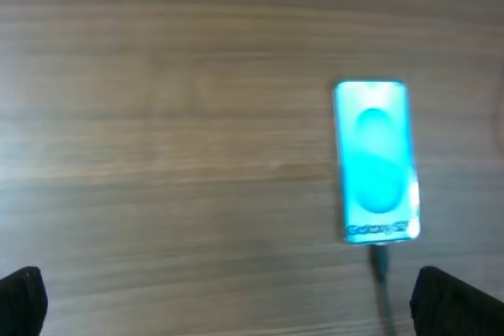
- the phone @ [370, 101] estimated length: 146 millimetres
